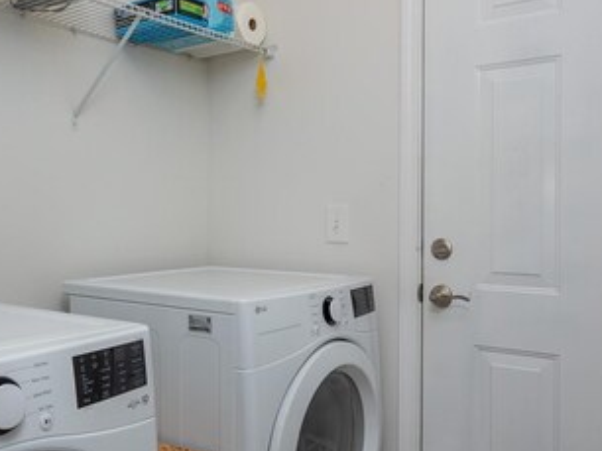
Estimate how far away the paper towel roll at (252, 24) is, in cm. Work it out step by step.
Edge pixels: (250, 1), (250, 45)
Actual size ≈ 14.3 cm
Apparent size = 45 - 1 = 44 px
Focal length ≈ 660 px
Distance = focal length × actual size / apparent size = 660 × 14.3 / 44 = 214.5 cm
